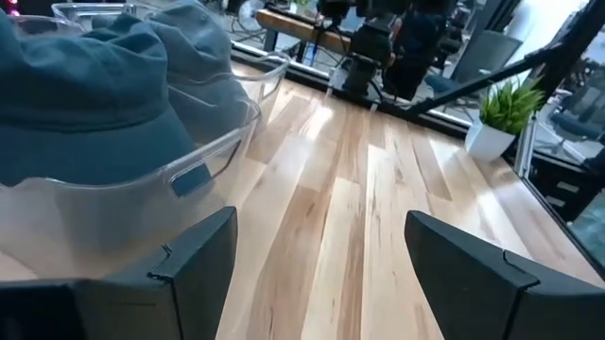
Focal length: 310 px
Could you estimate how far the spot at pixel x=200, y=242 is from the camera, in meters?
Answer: 0.075 meters
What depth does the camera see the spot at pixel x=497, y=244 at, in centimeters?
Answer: 39.2 centimeters
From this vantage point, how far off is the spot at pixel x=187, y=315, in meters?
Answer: 0.067 meters
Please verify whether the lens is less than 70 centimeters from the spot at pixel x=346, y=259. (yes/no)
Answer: yes
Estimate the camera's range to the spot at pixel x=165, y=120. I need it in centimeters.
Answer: 24.7 centimeters
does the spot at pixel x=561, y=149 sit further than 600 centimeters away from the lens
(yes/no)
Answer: no
